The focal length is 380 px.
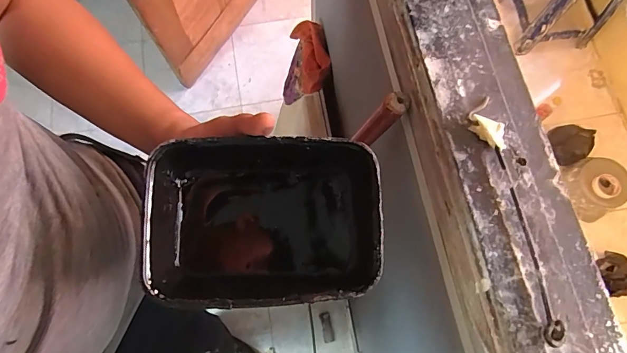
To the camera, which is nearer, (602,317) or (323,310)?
(602,317)

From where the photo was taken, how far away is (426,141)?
0.347 m

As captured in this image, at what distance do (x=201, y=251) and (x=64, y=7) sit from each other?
0.914 feet

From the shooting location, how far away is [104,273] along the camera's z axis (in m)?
0.354

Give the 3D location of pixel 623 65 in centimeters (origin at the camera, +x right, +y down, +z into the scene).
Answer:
(126.6, -45.2, 154.1)

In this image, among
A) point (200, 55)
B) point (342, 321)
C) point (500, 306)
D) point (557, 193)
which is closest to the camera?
point (500, 306)

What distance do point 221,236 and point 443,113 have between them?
22.1 centimetres

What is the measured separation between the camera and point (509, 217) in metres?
0.307

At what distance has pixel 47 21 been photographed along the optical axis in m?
0.356

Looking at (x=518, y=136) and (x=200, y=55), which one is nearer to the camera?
(x=518, y=136)

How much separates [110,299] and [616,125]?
1.890 m

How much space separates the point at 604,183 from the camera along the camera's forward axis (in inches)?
53.48

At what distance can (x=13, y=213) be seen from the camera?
269mm

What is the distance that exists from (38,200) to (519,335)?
38.5 cm

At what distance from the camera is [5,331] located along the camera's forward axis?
0.272 m

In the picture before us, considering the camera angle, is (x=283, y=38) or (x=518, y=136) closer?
(x=518, y=136)

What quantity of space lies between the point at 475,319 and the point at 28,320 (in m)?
0.357

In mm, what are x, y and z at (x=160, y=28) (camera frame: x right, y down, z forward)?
(-501, -486, 1235)

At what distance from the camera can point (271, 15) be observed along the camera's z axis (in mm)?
1696

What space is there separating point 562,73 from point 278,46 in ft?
4.218

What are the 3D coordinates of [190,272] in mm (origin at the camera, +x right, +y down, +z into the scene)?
(-98, 76, 299)

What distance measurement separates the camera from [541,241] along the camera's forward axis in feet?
0.993

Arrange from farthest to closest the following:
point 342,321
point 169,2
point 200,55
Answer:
point 200,55
point 342,321
point 169,2
